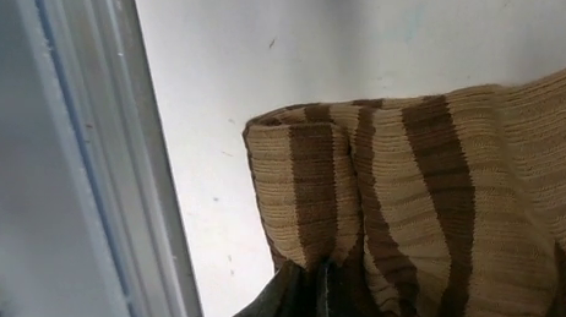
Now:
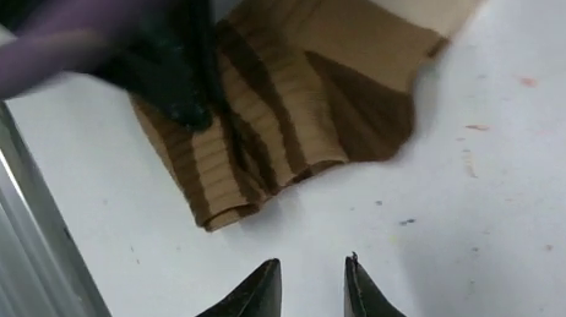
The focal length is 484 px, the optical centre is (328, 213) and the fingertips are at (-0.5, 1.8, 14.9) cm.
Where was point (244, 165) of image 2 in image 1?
[369, 291]
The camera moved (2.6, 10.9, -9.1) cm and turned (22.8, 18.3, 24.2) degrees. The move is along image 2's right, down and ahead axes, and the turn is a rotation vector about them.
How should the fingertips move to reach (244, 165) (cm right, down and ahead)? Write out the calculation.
In image 1: (369, 291)
Lens distortion: small
With the camera's turn undone = (369, 291) rotated by (-22.8, -18.3, -24.2) degrees = (289, 519)
Shift in y = 519 − 165 = 354 px
Pixels from centre = 519 − 213 = 306 px
Depth = (focal length × move down − pixels from centre × move ahead) / shift = (484 × 10.9 − 306 × (-9.1)) / 354 = (5275.6 − (-2784.6)) / 354 = 8060.2 / 354 = 22.8 cm
Right of the camera = (x − centre x) × depth / focal length = (244 − 328) × 22.8 / 484 = -4.0 cm
Down from the camera = (y − centre y) × depth / focal length = (165 − 213) × 22.8 / 484 = -2.3 cm
Offset = (right, down, depth) − fingertips = (-4.0, -2.3, 22.8) − (-0.5, 1.8, 14.9) = (-3.5, -4.1, 7.9) cm
Is that point where the fingertips would close? no
